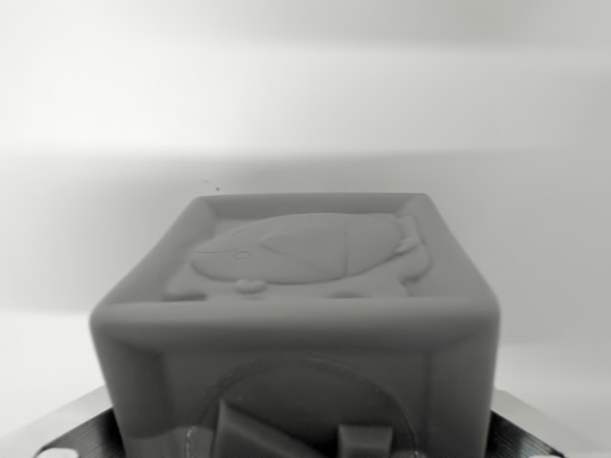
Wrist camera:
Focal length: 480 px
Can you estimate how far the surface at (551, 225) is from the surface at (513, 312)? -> roughly 0.027 metres
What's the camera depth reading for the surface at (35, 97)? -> The surface at (35, 97) sits about 0.124 metres away.
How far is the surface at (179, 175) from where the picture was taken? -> Maybe 0.129 metres.
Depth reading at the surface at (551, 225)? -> Approximately 0.131 metres.
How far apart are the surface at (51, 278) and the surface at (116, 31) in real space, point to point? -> The distance is about 0.070 metres.
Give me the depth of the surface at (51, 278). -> Estimated at 0.138 metres.
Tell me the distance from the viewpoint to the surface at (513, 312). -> Close to 0.139 metres.
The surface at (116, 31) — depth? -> Close to 0.120 metres.
